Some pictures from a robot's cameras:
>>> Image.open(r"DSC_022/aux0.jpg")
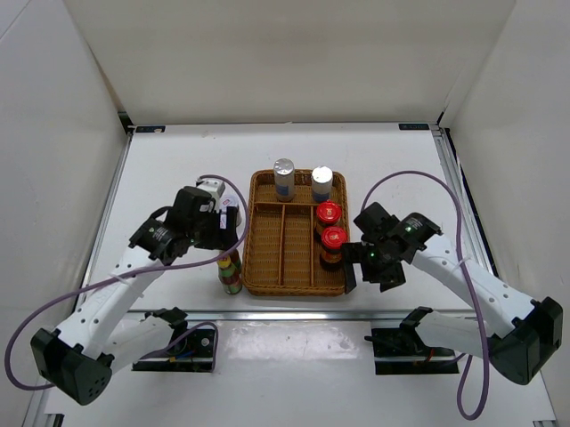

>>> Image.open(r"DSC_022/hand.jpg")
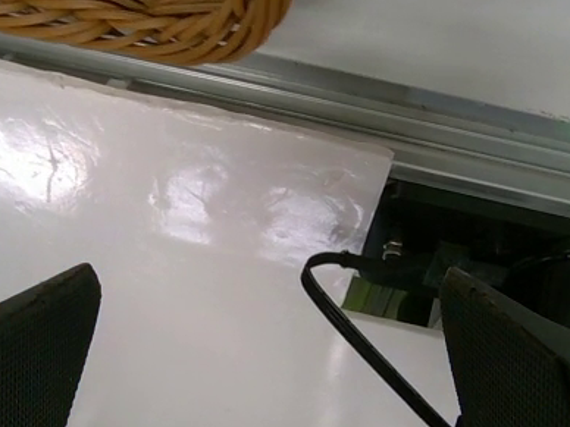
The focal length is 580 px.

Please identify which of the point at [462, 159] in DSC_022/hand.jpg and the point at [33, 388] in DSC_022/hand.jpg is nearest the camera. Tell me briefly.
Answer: Should be the point at [33, 388] in DSC_022/hand.jpg.
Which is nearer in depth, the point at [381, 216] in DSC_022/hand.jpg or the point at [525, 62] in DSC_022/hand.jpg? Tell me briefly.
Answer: The point at [525, 62] in DSC_022/hand.jpg sits closer.
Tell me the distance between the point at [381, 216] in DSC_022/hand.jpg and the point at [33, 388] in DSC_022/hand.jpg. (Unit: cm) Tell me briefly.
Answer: I get 20.1 cm.
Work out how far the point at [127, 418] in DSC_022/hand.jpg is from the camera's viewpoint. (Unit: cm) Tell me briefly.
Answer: I'd estimate 55.1 cm.
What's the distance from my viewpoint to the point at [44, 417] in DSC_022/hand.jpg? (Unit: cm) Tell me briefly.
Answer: Close to 11.9 cm.
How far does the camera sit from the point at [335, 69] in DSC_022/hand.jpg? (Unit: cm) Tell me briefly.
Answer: 23.7 cm, roughly.
